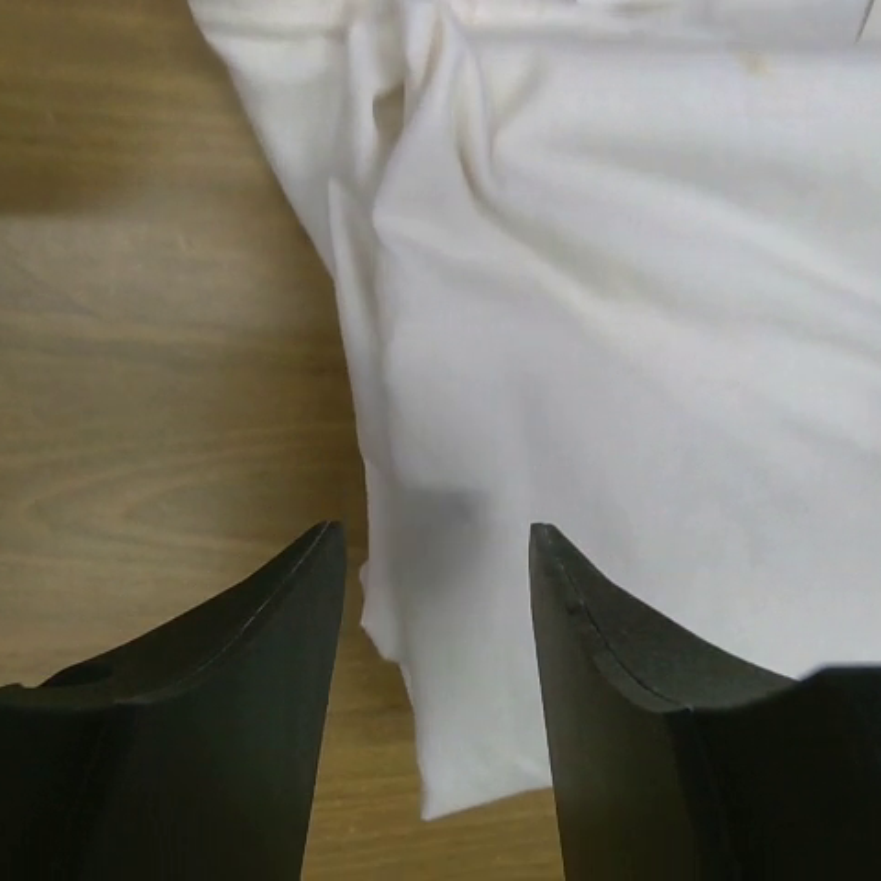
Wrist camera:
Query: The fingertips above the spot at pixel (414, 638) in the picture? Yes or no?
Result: Yes.
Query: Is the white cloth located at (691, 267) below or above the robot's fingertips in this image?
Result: Above.
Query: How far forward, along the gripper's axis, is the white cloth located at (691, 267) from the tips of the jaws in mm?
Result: Approx. 63 mm.
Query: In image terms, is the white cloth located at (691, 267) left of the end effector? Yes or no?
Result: no
